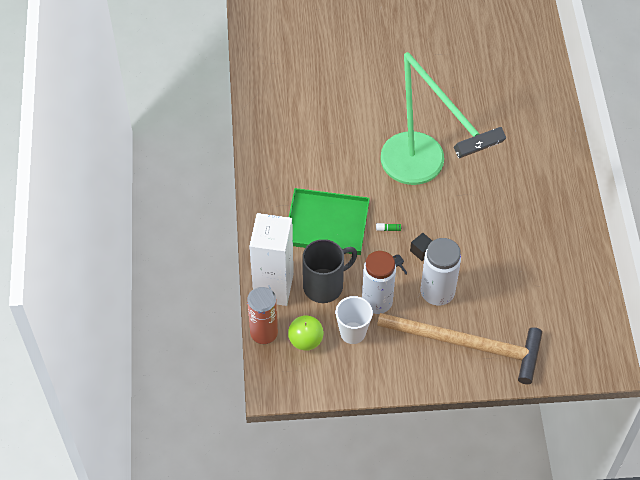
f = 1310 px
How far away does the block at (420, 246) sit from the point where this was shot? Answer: Around 2.58 meters
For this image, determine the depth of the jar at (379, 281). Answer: Around 2.43 meters
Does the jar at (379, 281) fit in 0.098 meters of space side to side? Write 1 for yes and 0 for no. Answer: 1
